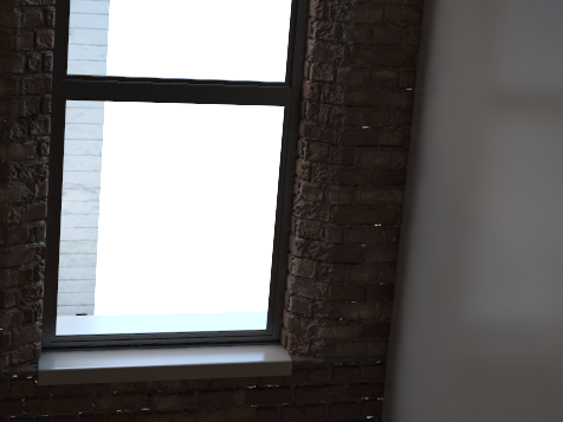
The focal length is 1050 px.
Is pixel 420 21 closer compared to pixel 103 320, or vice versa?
pixel 420 21

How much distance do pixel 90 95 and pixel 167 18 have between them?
1.30 feet

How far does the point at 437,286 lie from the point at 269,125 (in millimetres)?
885

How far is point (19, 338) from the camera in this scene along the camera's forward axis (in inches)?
154

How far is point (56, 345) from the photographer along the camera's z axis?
13.4ft

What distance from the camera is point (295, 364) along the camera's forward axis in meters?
4.17

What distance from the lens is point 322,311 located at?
4.15m

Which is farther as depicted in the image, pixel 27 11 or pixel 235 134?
pixel 235 134

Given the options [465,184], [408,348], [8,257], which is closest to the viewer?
[465,184]

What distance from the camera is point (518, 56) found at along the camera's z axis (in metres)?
3.10

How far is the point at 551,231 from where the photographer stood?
293 cm

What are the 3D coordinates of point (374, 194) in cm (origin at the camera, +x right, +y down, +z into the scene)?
(36, -6, 402)

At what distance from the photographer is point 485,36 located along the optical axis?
332cm

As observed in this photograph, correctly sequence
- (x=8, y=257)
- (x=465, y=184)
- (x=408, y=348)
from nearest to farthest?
(x=465, y=184)
(x=8, y=257)
(x=408, y=348)

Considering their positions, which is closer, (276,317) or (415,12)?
(415,12)

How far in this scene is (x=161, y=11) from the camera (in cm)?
381

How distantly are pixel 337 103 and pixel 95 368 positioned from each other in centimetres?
132

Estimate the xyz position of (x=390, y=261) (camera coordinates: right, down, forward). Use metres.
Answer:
(0.43, 0.19, 4.13)

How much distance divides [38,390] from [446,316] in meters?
1.51

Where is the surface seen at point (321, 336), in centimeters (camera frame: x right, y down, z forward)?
(16, 48, 417)

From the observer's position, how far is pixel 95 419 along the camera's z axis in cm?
405

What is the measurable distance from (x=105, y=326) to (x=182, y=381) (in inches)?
14.3

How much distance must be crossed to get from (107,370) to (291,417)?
0.76m
